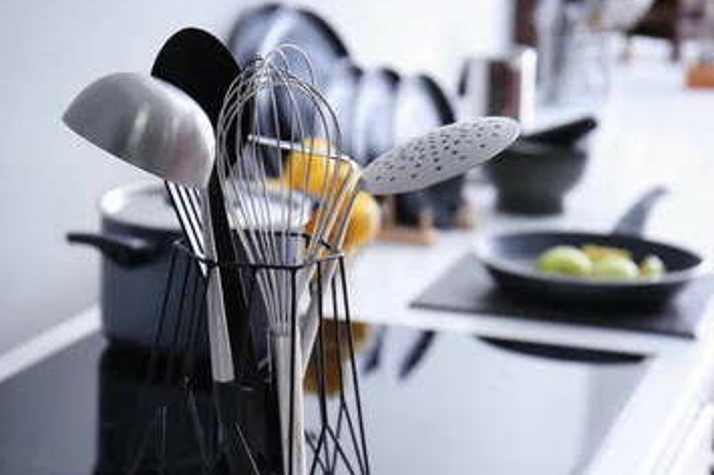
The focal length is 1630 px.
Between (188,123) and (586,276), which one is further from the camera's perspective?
(586,276)

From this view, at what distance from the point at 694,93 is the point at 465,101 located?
687 millimetres

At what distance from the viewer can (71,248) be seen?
1.61 meters

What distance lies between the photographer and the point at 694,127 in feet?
8.79

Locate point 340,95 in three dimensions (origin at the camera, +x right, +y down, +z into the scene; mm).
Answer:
(-20, -179, 2065)

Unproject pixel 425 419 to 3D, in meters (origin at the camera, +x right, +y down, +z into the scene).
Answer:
(0.06, 0.15, 1.35)

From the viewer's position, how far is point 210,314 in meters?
0.91

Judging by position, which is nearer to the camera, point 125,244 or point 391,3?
point 125,244

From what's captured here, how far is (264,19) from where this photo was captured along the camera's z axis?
6.36 feet

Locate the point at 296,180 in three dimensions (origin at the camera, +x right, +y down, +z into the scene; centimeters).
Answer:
(-7, -6, 179)

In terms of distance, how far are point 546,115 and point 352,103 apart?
804 mm

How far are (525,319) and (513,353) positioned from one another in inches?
4.2

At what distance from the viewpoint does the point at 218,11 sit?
6.15ft

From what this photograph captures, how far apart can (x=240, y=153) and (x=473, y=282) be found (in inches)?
34.1

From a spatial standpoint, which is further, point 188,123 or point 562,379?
point 562,379

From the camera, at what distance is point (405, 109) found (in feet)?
6.88

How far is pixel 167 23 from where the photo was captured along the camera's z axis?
1762 millimetres

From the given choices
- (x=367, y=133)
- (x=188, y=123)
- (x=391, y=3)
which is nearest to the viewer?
(x=188, y=123)

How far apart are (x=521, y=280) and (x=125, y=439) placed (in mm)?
516

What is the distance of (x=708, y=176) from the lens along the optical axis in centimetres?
231

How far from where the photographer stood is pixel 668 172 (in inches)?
92.9

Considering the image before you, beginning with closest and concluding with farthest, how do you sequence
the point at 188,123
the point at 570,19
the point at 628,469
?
the point at 188,123 < the point at 628,469 < the point at 570,19

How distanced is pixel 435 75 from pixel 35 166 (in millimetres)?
1239
